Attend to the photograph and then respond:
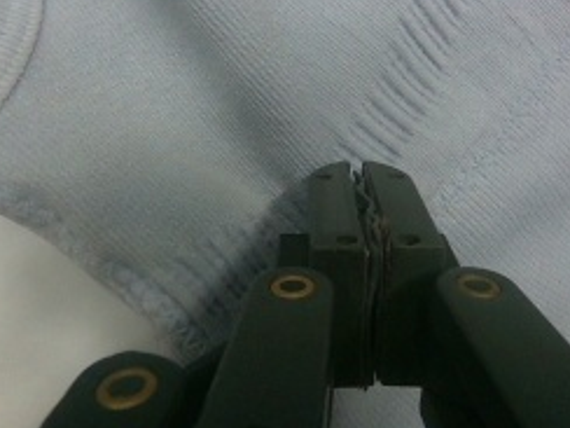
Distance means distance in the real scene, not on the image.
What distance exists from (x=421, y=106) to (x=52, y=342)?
0.111m

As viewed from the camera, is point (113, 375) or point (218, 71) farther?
point (218, 71)

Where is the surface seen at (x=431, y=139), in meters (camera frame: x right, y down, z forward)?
(0.041, -0.021, 0.138)

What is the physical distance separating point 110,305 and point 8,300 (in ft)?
0.096

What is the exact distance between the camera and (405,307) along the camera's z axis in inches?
3.12

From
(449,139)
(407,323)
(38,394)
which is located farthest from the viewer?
(449,139)

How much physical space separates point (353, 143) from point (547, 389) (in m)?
0.087

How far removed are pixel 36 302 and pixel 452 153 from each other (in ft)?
0.366

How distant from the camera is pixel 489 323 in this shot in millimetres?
64

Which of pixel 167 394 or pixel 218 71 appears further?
pixel 218 71

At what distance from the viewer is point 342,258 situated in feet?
0.263

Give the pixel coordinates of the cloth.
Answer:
(281, 59)

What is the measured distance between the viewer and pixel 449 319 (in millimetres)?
67

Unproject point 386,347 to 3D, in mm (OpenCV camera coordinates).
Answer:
(16, 21, 81)

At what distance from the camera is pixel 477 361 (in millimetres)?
59

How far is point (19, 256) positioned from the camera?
0.121 meters

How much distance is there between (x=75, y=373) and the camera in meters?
0.113

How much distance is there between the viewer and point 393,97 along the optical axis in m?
0.139
